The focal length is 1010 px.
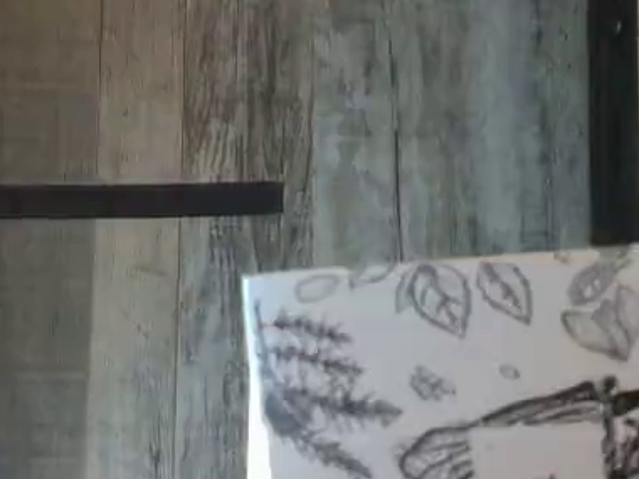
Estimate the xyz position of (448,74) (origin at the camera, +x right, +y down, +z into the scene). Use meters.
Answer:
(0.072, -0.092, 0.578)

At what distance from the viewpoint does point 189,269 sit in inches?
21.48

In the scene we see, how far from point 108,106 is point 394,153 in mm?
161

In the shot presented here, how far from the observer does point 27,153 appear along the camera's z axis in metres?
0.55

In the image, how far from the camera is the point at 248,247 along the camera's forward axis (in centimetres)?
55.0

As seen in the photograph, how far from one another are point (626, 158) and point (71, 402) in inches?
12.27

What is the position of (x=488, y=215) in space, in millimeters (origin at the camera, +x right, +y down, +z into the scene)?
(92, -13, 564)

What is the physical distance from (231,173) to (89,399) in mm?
144

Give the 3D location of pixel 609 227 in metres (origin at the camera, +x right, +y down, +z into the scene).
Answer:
(0.151, -0.006, 0.545)

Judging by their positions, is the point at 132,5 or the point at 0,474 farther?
the point at 132,5

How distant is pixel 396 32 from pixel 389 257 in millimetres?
128

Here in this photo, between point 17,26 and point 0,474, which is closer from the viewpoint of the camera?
point 0,474

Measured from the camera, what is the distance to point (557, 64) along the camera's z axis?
584 millimetres

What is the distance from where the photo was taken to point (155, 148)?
55.7cm

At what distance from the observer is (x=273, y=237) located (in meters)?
0.55

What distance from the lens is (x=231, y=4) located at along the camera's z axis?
22.65 inches

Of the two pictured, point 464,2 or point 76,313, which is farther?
point 464,2

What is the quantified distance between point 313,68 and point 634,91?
0.17 m

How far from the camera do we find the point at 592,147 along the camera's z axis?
0.57m

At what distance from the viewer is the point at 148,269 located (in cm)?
54.4

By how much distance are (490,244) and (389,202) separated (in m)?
0.06
